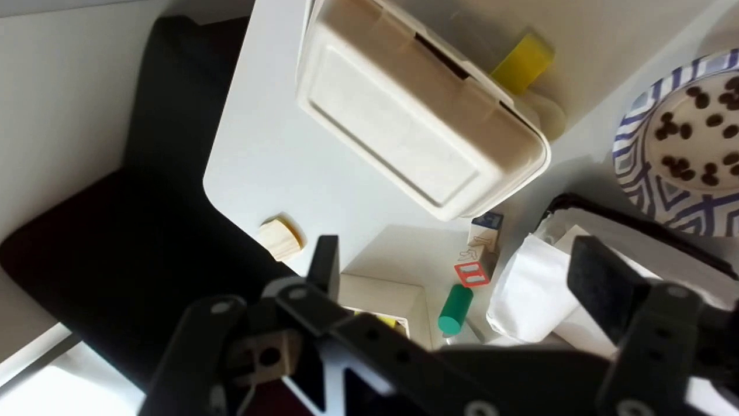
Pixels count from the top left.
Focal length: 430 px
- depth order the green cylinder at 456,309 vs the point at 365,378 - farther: the green cylinder at 456,309
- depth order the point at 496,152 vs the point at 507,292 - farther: the point at 507,292
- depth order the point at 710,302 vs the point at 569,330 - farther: the point at 569,330
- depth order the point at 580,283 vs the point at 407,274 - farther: the point at 407,274
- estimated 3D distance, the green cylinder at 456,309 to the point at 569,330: 14.7 centimetres
